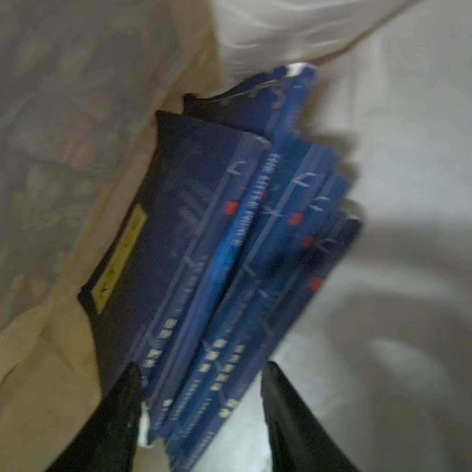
If this photo were flipped vertically, would the navy book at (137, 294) appear on the right or left side of the gripper?
left
To set a sponge in the same half of the image as the navy book, should the robot put it in the left or right half?
left
